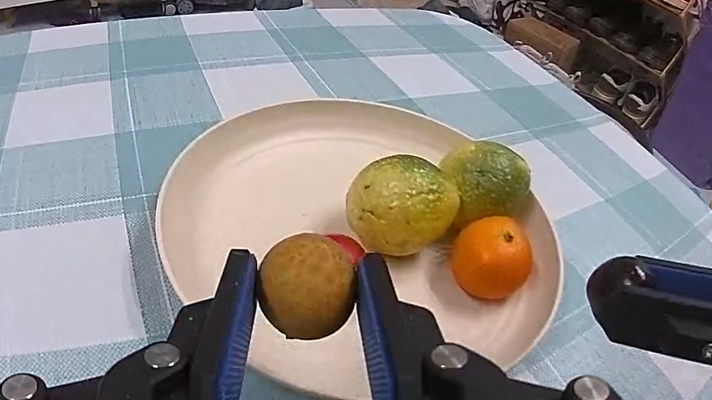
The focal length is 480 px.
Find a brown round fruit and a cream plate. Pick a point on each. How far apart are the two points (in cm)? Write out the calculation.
Brown round fruit: at (308, 288), depth ≈ 11.2 cm
Cream plate: at (241, 184), depth ≈ 29.6 cm
Gap across the image ≈ 4.2 cm
Depth gap = 29.6 - 11.2 = 18.4 cm
Straight-line distance = √(gap across the image² + depth gap²) = √(4.2² + 18.4²) = 18.9 cm
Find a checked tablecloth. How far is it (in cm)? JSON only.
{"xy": [9, 215], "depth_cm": 25.5}
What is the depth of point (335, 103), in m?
0.35
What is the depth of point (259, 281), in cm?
11.9
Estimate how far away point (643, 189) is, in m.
0.36
